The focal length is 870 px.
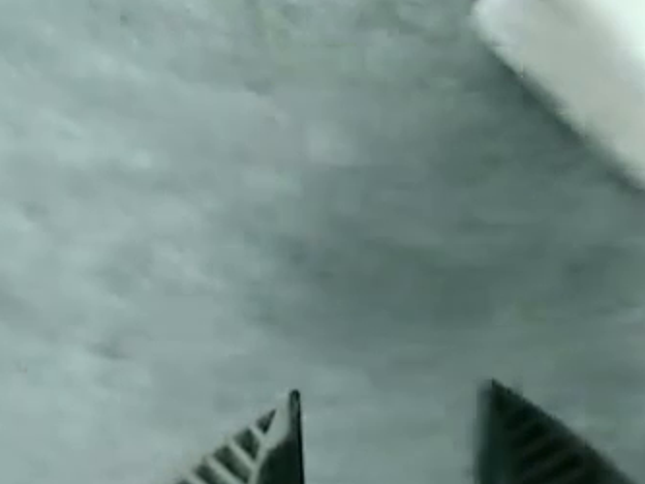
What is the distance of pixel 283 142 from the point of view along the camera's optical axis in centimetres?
14.5

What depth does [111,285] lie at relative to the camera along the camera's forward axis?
15.1cm

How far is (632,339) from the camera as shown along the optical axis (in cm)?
14.5

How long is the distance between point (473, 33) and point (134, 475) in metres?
0.095

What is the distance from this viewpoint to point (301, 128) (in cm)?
14.5

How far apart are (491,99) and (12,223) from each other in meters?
0.082

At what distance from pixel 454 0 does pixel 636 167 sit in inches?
1.59

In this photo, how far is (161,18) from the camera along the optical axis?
0.474 ft

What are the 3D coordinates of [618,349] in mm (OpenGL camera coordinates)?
(51, -18, -146)

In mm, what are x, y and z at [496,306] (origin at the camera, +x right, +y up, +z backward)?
(30, -11, -146)

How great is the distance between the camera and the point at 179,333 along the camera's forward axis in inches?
5.95

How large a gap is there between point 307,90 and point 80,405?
6.6cm

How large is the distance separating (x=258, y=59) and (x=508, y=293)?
0.057 metres

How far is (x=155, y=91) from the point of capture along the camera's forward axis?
0.479 ft

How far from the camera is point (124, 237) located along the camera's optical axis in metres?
0.149

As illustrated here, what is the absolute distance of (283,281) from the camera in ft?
0.488

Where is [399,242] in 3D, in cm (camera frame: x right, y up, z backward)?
(1.3, 0.0, -14.6)

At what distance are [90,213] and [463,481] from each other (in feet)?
0.257
